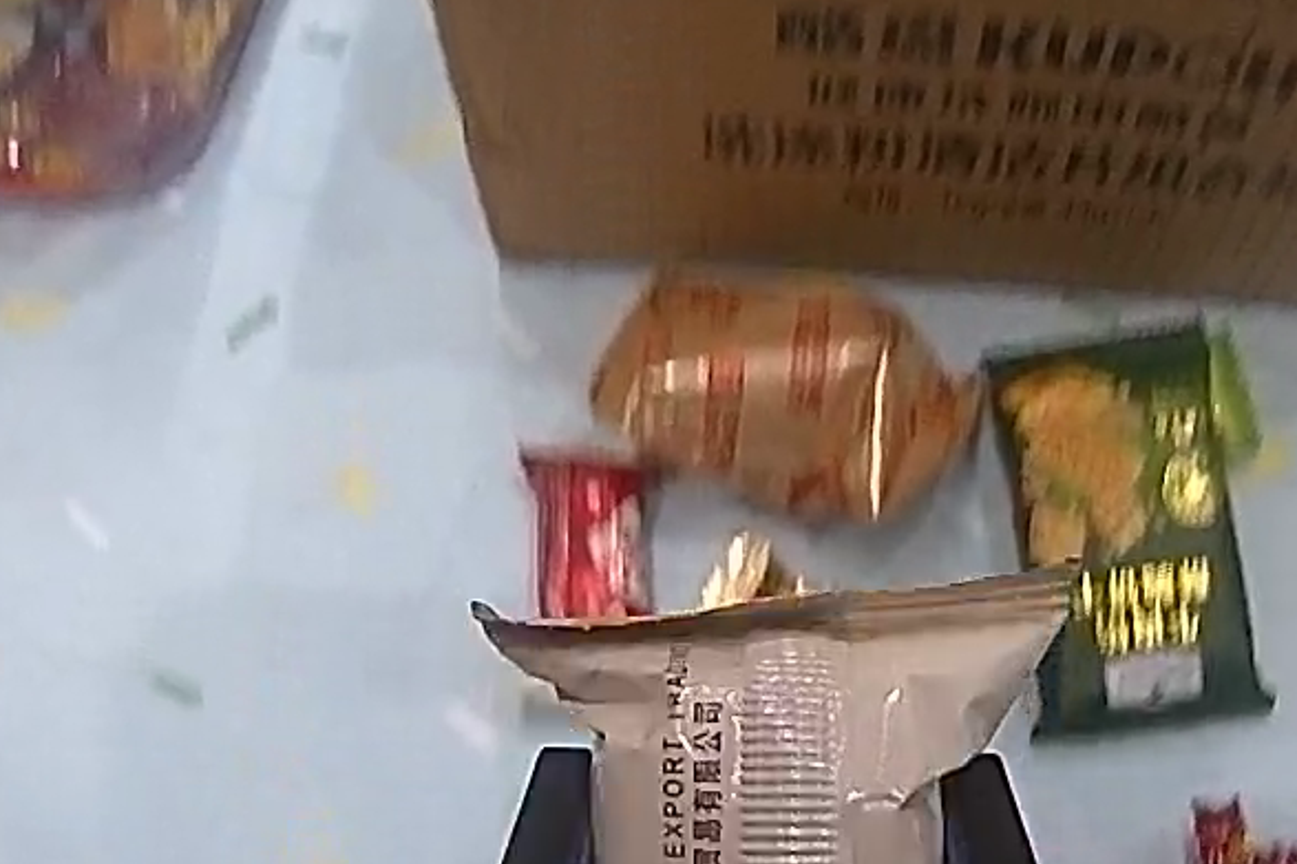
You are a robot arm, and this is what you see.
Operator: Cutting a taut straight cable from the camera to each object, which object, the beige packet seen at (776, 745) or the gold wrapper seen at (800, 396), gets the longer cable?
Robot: the gold wrapper
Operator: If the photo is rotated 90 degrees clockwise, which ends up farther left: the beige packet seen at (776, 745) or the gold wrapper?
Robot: the beige packet
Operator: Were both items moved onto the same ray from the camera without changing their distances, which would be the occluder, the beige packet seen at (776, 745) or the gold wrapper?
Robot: the beige packet
